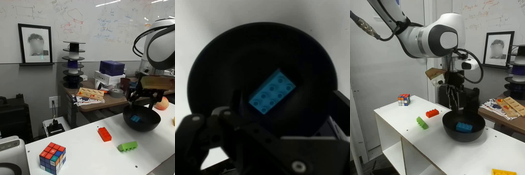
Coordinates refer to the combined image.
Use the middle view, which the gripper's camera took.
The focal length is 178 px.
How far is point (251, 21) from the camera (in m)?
0.23
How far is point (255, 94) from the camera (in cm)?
23.9
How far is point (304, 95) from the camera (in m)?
0.23
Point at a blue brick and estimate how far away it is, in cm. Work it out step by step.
Pixel: (272, 92)
Endpoints: (255, 108), (287, 77)
Span in the image = sqrt((287 - 255)^2 + (108 - 77)^2) = 45 px
Physical span ≈ 6.0 cm
Depth = focal length * physical span / span in the image = 178 * 6.0 / 45 = 23.7 cm
